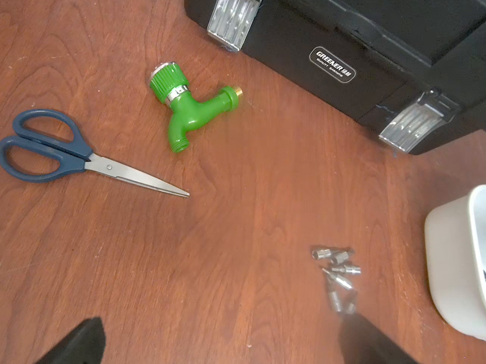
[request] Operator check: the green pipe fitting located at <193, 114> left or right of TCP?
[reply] left
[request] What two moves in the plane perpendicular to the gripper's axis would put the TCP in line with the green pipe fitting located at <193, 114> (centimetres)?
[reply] 3.3 centimetres to the left, 2.5 centimetres up
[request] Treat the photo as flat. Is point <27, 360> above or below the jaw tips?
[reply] below
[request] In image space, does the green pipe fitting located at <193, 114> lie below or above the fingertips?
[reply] above
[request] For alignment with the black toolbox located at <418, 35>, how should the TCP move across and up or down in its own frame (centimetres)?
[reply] 19.2 centimetres to the right, 9.4 centimetres up
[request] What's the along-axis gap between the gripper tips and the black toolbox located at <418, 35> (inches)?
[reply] 8.8 inches
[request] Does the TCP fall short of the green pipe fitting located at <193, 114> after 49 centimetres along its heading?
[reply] no
